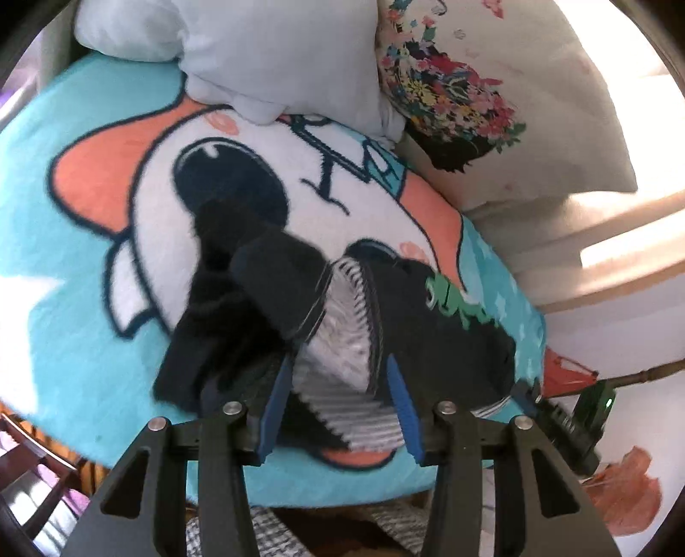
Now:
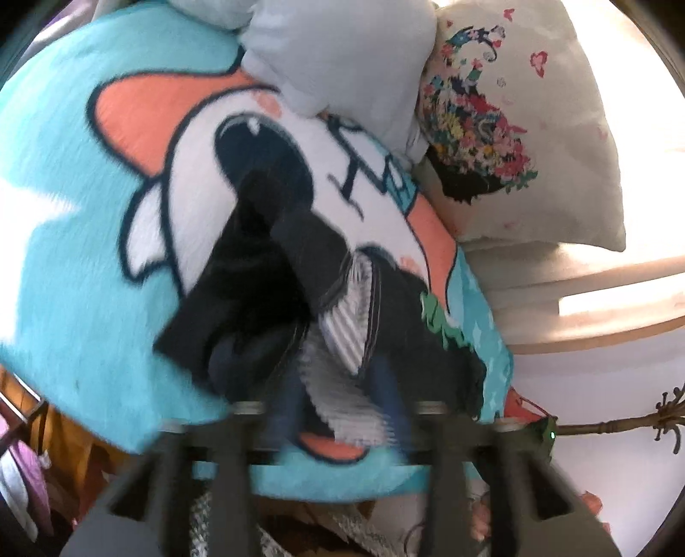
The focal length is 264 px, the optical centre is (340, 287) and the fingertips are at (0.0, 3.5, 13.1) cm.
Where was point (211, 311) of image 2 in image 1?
[196, 353]
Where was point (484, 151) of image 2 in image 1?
[463, 112]
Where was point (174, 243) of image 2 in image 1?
[154, 292]
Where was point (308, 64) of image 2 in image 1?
[251, 71]
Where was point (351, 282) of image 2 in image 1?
[336, 296]
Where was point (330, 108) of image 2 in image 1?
[289, 108]
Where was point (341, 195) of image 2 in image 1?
[319, 196]
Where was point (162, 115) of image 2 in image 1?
[117, 170]
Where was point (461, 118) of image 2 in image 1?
[428, 83]
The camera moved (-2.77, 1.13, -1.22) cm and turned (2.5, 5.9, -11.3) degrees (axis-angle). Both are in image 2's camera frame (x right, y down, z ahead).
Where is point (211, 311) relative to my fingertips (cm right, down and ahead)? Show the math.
Match in image 1: (196, 353)
Lens distortion: too large to triangulate
Depth by eye ≈ 11.4 cm
Right of the camera ≈ -6.1 cm
Down from the camera ≈ 1.2 cm
Offset = (right, down, depth) - fingertips = (-6.1, 1.2, 11.4) - (0.0, 3.5, 13.1) = (-6.1, -2.3, -1.7) cm
Between the fingers? no
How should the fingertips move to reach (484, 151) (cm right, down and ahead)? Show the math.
Match in image 1: (463, 112)
Lens distortion: large, but it has little effect on this depth
Corrected for the turn = (463, 112) rotated by (-2.5, -5.9, 11.3) degrees = (457, 158)
Shift in x = 457 - 484 = -27 px
Pixels from centre = 457 - 340 = 117 px
Depth = (focal length · move right - pixels from centre · move ahead) / shift = (264 · (-2.77) - 117 · (-1.22)) / (-27) = (-731.28 - (-142.74)) / (-27) = -588.54 / (-27) = 21.8 cm
Right of the camera ≈ 15.1 cm
Down from the camera ≈ -14.2 cm
Offset = (right, down, depth) - fingertips = (15.1, -14.2, 21.8) - (0.0, 3.5, 13.1) = (15.1, -17.7, 8.7) cm
Between the fingers? no
